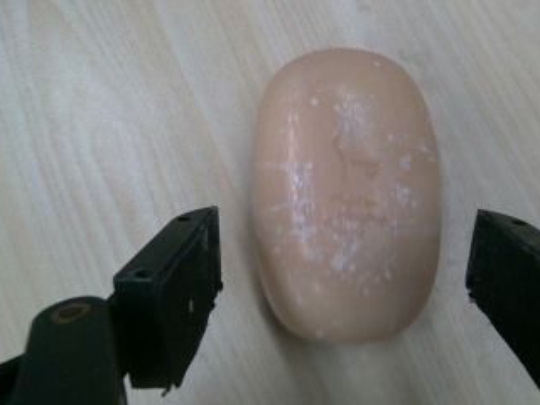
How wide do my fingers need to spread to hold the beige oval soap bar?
56 mm

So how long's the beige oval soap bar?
91 mm

